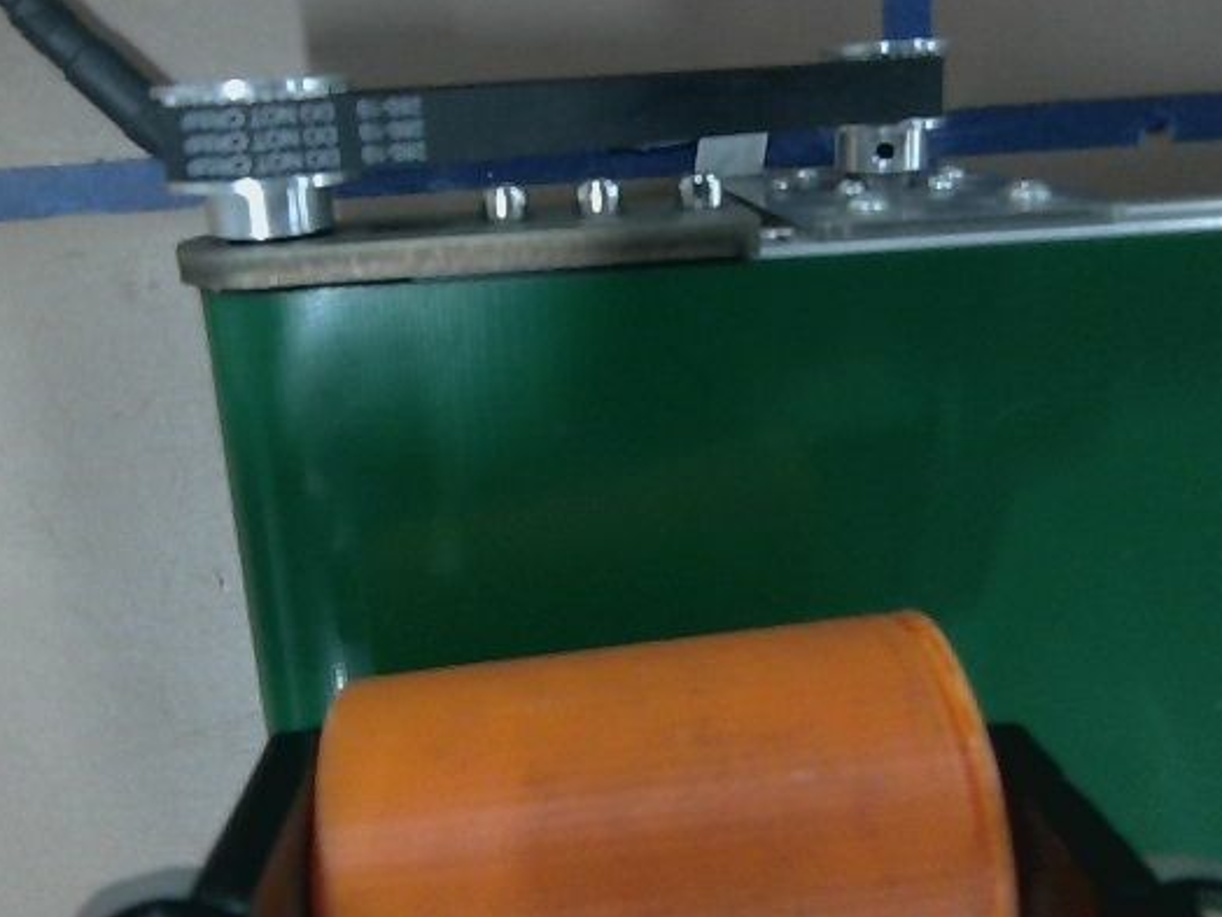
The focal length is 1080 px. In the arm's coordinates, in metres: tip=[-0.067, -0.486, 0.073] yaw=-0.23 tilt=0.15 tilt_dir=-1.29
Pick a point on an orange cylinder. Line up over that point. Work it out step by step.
Orange cylinder: pixel (773, 773)
Going straight down, the gripper lands at: (583, 535)
Error right in the picture ≈ 0.011 m
Error up in the picture ≈ 0.017 m, after correcting for the viewing angle (in raw pixels, the point is below the landing spot)
Picture right, in the arm's axes = (cos(yaw), sin(yaw)) = (cos(-0.23), sin(-0.23)) = (0.974, -0.228)
Picture up, in the arm's axes = (-sin(yaw), cos(yaw)) = (0.228, 0.974)
Move = error right · picture right + error up · picture up = 0.011 · (0.974, -0.228) + 0.017 · (0.228, 0.974) = (0.015, 0.014) m
Goal = tip + move = (-0.067, -0.486) + (0.015, 0.014) = (-0.052, -0.472) m
Distance to move = √(0.015² + 0.014²) = 0.021 m
Lined up to begin with (within 0.02 m)? 0.021 ≥ 0.02, so no
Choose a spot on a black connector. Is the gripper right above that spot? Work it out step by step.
Black connector: pixel (94, 66)
Going straight down, the gripper lands at: (583, 535)
Error right in the picture ≈ -0.090 m
Error up in the picture ≈ 0.103 m
Picture right, in the arm's axes = (cos(yaw), sin(yaw)) = (cos(-0.23), sin(-0.23)) = (0.974, -0.228)
Picture up, in the arm's axes = (-sin(yaw), cos(yaw)) = (0.228, 0.974)
Move = error right · picture right + error up · picture up = -0.090 · (0.974, -0.228) + 0.103 · (0.228, 0.974) = (-0.064, 0.121) m
Goal = tip + move = (-0.067, -0.486) + (-0.064, 0.121) = (-0.131, -0.365) m
Distance to move = √((-0.064)² + 0.121²) = 0.137 m
Lined up (within 0.02 m)? 0.137 ≥ 0.02, so no
